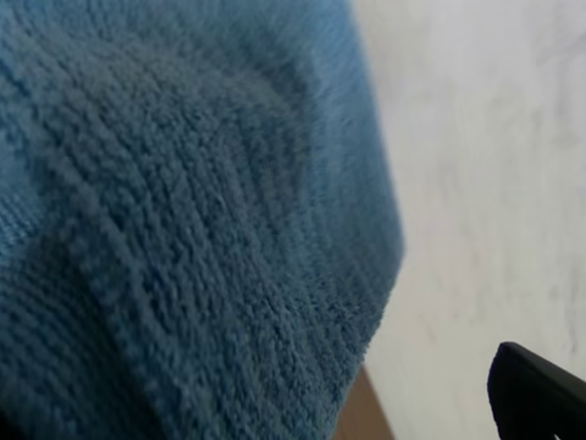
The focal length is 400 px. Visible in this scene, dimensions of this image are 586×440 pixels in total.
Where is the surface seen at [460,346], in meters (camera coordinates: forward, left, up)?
(0.274, -0.118, -0.089)

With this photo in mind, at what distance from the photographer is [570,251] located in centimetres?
20.0

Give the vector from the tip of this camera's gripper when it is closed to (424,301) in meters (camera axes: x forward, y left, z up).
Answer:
(0.173, -0.088, -0.022)

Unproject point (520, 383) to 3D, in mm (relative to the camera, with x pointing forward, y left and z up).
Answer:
(80, -47, -34)

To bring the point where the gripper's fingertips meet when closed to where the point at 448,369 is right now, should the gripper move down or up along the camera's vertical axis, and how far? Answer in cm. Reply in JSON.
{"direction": "down", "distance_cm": 7.9}

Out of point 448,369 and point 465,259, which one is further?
point 448,369

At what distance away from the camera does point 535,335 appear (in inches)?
9.37

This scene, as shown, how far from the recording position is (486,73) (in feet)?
0.573

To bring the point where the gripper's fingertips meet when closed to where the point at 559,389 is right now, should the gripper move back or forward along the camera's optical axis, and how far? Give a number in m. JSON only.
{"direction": "back", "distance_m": 0.027}

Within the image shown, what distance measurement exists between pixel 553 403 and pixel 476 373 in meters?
0.242

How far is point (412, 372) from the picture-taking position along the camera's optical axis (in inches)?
12.48

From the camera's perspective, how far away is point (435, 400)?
322mm

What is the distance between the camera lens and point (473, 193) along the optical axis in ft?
0.684

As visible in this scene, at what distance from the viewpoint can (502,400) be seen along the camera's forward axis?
0.088 m

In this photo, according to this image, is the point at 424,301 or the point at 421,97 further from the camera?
the point at 424,301

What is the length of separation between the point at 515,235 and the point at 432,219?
4.4 centimetres

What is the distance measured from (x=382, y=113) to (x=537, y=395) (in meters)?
0.163

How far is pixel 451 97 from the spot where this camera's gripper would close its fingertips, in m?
0.150

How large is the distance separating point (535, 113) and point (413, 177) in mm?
67

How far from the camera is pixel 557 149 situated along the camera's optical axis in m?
0.177

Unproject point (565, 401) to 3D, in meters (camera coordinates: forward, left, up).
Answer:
(0.066, -0.047, -0.031)

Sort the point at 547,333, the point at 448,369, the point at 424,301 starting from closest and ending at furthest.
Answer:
the point at 547,333, the point at 424,301, the point at 448,369

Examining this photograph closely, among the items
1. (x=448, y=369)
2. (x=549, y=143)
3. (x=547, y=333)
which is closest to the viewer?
(x=549, y=143)

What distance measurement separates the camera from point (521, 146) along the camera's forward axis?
0.603 feet

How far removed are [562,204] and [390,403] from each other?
0.246 metres

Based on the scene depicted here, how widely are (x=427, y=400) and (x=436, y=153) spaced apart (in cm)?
22.5

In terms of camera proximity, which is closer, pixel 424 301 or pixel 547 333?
pixel 547 333
